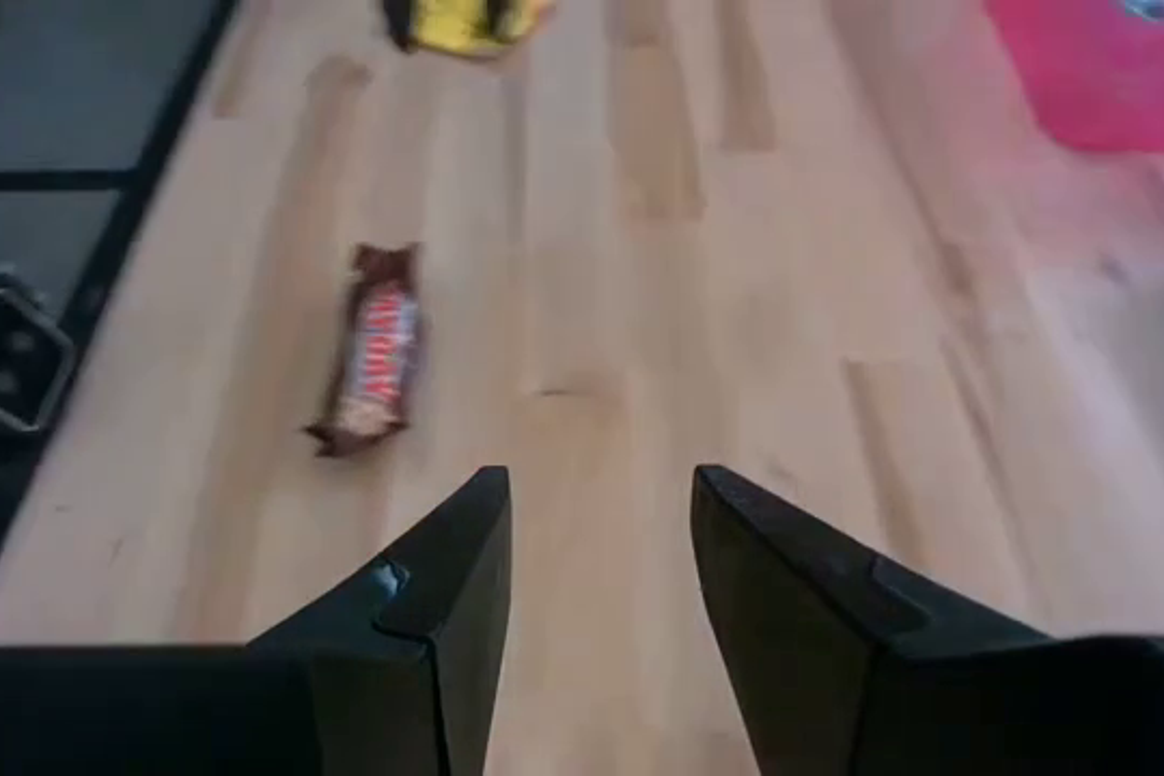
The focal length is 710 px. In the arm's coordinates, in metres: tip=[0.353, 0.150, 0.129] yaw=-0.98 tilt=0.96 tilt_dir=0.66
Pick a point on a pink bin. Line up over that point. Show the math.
Pink bin: pixel (1132, 78)
Where the gripper would land: (628, 684)
Gap right in the image: about 0.235 m
Gap up in the image: about 0.240 m
Image right, in the arm's axes = (cos(yaw), sin(yaw)) = (cos(-0.98), sin(-0.98)) = (0.557, -0.830)
Image up, in the arm's axes = (-sin(yaw), cos(yaw)) = (0.830, 0.557)
Move = gap right * image right + gap up * image up = 0.235 * (0.557, -0.830) + 0.240 * (0.830, 0.557) = (0.330, -0.061) m
Goal = tip + move = (0.353, 0.150) + (0.330, -0.061) = (0.683, 0.089) m
Length of the move = sqrt(0.330^2 + (-0.061)^2) = 0.336 m
Lined up before the move (within 0.02 m)? 0.336 >= 0.02, so no
